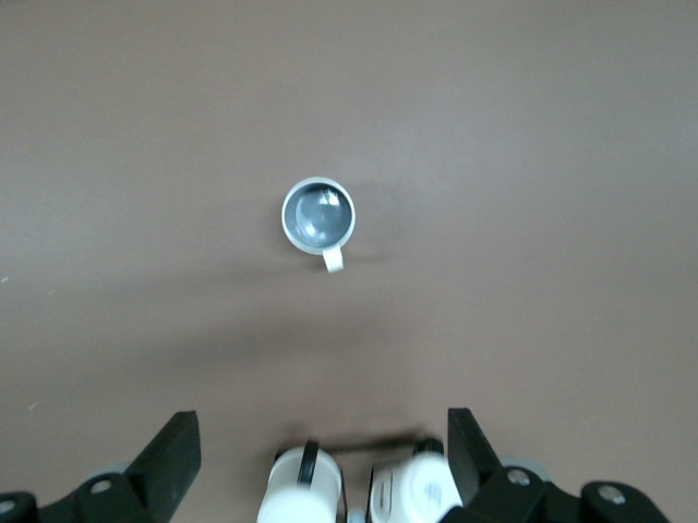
**Question:** Say which is nearer to the lens: the spot at (329, 320) or the spot at (181, 482). Format: JSON
**Answer:** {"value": "spot at (181, 482)"}

**Question:** What is the depth value of the spot at (505, 505)? I need it in cm. Format: JSON
**Answer:** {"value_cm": 9.4}

**Question:** Please report the distance between the lens and the spot at (83, 365). I need it in cm. Format: JSON
**Answer:** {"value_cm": 58.7}

**Question:** Work out how far the spot at (518, 61) is from the camera's viewpoint. I need it in cm. Format: JSON
**Answer:** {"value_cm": 53.6}

**Question:** Tell me the distance from the camera to the spot at (454, 354). I need it in cm. Format: JSON
**Answer:** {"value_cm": 58.6}

**Question:** Find the distance between the spot at (189, 182) and the camera. I need it in cm. Format: JSON
**Answer:** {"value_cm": 55.5}

**Question:** How much is the distance from the spot at (181, 482) to the spot at (454, 354)? I need it in cm. Format: JSON
**Answer:** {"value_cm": 49.6}

**Question:** For the log: distance between the spot at (518, 61) and the spot at (329, 320)? I need it in cm. Format: JSON
**Answer:** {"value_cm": 41.9}

